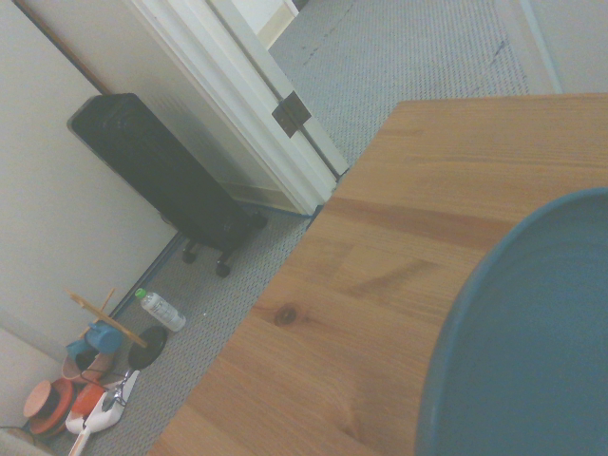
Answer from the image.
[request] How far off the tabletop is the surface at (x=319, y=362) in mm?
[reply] It's 0 millimetres up.
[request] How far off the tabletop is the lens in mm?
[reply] It's 315 millimetres up.
